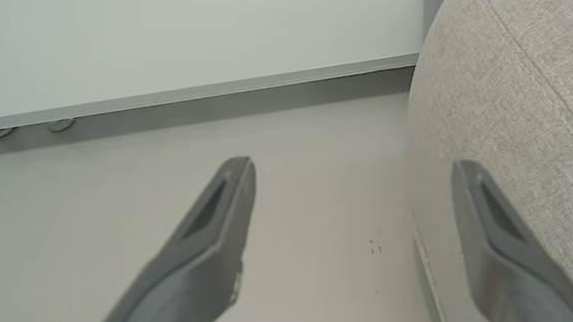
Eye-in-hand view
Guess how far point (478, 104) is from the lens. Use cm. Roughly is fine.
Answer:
approximately 27 cm
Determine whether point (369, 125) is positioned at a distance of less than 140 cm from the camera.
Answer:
yes
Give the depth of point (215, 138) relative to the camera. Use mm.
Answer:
approximately 724 mm
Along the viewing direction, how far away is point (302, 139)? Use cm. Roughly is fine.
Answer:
approximately 69 cm
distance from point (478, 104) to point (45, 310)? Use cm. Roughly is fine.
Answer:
approximately 52 cm
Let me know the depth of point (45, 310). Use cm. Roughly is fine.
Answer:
approximately 58 cm
